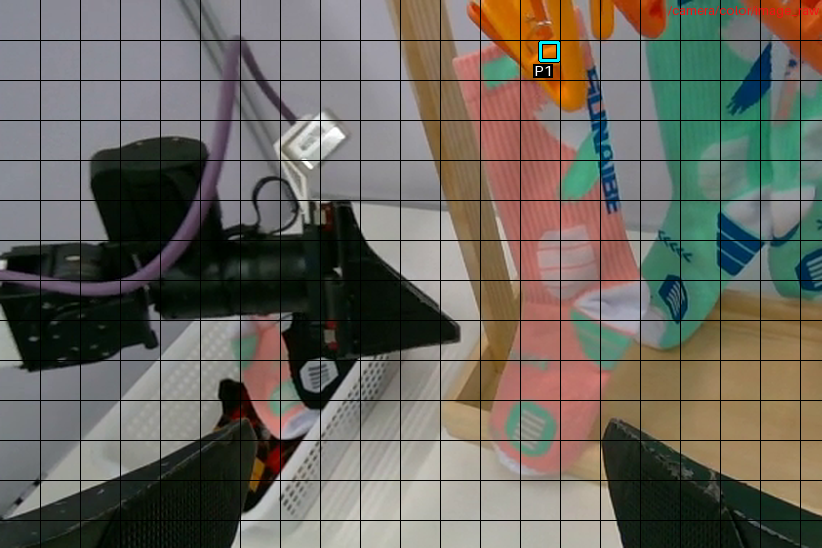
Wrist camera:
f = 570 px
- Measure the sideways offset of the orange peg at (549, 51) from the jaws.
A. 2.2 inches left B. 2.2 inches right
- B.
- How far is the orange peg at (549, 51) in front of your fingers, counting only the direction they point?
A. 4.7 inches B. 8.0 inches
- B.
